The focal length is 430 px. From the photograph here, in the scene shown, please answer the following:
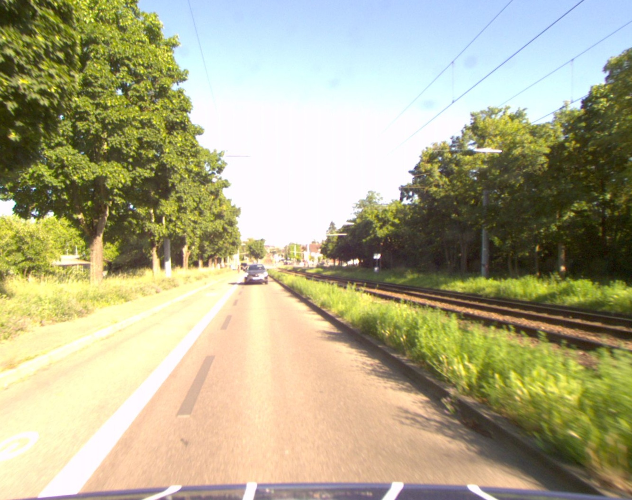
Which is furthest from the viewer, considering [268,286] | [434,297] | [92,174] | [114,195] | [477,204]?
[477,204]

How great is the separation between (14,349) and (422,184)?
116 feet

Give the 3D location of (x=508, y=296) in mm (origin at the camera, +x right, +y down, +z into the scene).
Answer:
(7245, 1843, 18043)

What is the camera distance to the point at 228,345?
28.4 ft

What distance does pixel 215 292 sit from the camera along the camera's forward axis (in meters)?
24.5

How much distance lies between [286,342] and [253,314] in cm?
512

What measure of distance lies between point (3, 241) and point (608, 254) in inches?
2248

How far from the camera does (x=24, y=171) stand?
7.89 metres

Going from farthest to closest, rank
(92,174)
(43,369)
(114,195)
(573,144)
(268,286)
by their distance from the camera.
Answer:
(268,286) > (573,144) > (114,195) > (92,174) > (43,369)

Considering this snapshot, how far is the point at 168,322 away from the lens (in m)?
12.5

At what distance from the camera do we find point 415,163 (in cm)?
3966

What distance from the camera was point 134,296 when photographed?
17.4 m

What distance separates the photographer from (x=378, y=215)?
2824 inches

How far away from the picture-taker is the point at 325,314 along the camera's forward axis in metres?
12.5

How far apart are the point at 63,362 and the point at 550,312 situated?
13.5m

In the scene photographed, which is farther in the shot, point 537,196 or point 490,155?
point 490,155

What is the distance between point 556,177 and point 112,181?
27.5 metres

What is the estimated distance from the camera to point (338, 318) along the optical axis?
11.4 metres

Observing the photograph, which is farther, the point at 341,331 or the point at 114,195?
the point at 114,195

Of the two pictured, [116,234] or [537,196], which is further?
[537,196]

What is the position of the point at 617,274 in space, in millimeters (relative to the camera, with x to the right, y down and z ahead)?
(20340, 1809, 33367)

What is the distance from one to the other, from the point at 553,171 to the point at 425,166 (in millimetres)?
11846

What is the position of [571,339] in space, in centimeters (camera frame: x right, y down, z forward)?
(507, 185, 963)
